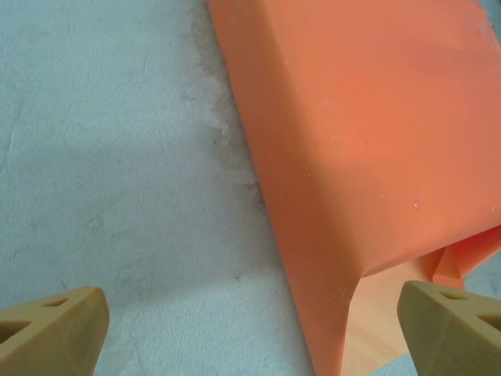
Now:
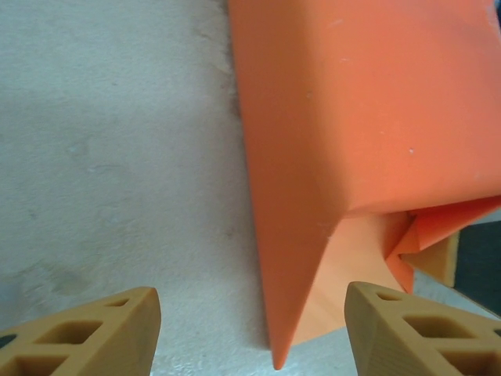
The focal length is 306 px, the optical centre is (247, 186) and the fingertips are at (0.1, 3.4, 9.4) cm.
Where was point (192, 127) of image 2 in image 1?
[190, 184]
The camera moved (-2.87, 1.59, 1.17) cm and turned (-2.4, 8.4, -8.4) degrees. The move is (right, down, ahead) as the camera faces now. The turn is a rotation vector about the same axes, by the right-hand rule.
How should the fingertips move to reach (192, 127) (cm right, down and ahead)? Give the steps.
In image 1: (190, 184)
Lens distortion: small
With the camera's turn undone = (190, 184) rotated by (2.4, -8.4, 8.4) degrees = (144, 159)
Disparity in x = 144 - 192 = -48 px
Pixels from centre = 144 - 247 = -103 px
Depth = (focal length * move right - pixels from centre * move ahead) / disparity = (306 * (-2.87) - (-103) * 1.17) / (-48) = (-878.22 - (-120.51)) / (-48) = -757.71 / (-48) = 15.8 cm
Right of the camera = (x - centre x) * depth / focal length = (192 - 247) * 15.8 / 306 = -2.8 cm
Down from the camera = (y - centre y) * depth / focal length = (127 - 186) * 15.8 / 306 = -3.0 cm
Offset = (right, down, depth) - fingertips = (-2.8, -3.0, 15.8) - (0.1, 3.4, 9.4) = (-2.9, -6.4, 6.4) cm
Between the fingers? no
